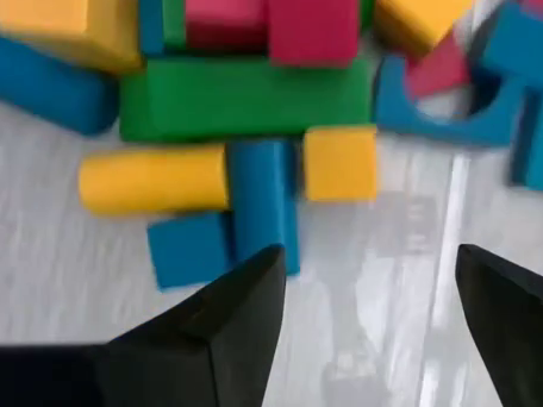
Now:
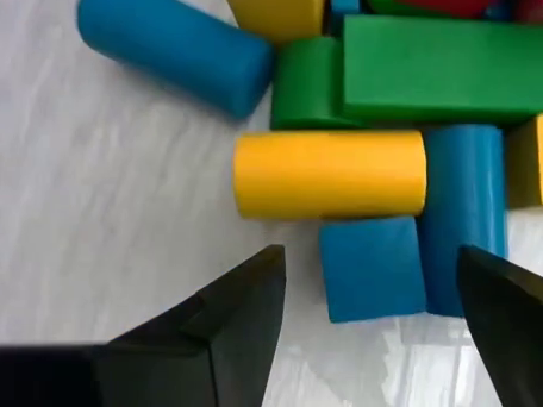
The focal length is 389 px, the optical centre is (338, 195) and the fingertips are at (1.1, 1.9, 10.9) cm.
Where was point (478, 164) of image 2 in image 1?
[264, 171]
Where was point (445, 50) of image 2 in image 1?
[231, 86]
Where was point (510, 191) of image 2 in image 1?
[298, 185]
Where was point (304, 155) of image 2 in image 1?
[132, 171]
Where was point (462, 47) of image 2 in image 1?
[245, 81]
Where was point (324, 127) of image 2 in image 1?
[156, 143]
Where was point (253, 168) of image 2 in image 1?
[94, 183]
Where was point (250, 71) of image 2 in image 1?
[87, 104]
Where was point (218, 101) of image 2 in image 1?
[70, 126]
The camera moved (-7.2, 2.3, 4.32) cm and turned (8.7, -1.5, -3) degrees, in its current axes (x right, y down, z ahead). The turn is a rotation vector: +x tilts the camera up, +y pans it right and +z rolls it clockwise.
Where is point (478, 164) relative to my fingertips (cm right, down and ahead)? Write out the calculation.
Same point in image 1: (264, 171)
Lens distortion: small
Corrected for the turn = (264, 171) rotated by (-8.7, 1.5, 3) degrees = (274, 227)
Parallax in x = 274 - 478 = -204 px
Pixels from centre = 274 - 338 = -64 px
Depth = (focal length · move right - pixels from centre · move ahead) / parallax = (389 · (-7.2) - (-64) · 4.32) / (-204) = (-2800.8 - (-276.48)) / (-204) = -2524.32 / (-204) = 12.4 cm
Right of the camera = (x - centre x) · depth / focal length = (478 - 338) · 12.4 / 389 = 4.5 cm
Down from the camera = (y - centre y) · depth / focal length = (164 - 195) · 12.4 / 389 = -1.0 cm
Offset = (right, down, depth) - fingertips = (4.5, -1.0, 12.4) - (1.1, 1.9, 10.9) = (3.4, -2.9, 1.5) cm
If I closed now, would that point be between the fingertips? no
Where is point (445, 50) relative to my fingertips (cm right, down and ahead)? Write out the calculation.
Same point in image 1: (231, 86)
Lens distortion: small
Corrected for the turn = (231, 86) rotated by (-8.7, 1.5, 3) degrees = (249, 143)
Parallax in x = 249 - 445 = -196 px
Pixels from centre = 249 - 338 = -89 px
Depth = (focal length · move right - pixels from centre · move ahead) / parallax = (389 · (-7.2) - (-89) · 4.32) / (-196) = (-2800.8 - (-384.48)) / (-196) = -2416.32 / (-196) = 12.3 cm
Right of the camera = (x - centre x) · depth / focal length = (445 - 338) · 12.3 / 389 = 3.4 cm
Down from the camera = (y - centre y) · depth / focal length = (50 - 195) · 12.3 / 389 = -4.6 cm
Offset = (right, down, depth) - fingertips = (3.4, -4.6, 12.3) - (1.1, 1.9, 10.9) = (2.3, -6.5, 1.4) cm
If I closed now, would that point be between the fingertips? no
